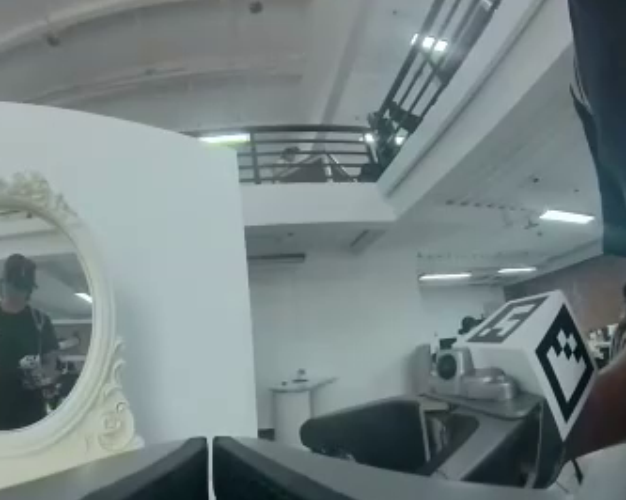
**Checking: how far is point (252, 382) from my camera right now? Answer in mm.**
953 millimetres

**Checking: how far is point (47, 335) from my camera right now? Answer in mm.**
482 millimetres

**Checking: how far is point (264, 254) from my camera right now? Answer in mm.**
3828 millimetres

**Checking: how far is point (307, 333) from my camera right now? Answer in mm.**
3789 millimetres

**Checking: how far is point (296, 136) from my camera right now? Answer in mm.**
3768 millimetres

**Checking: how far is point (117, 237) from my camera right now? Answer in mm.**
917 millimetres

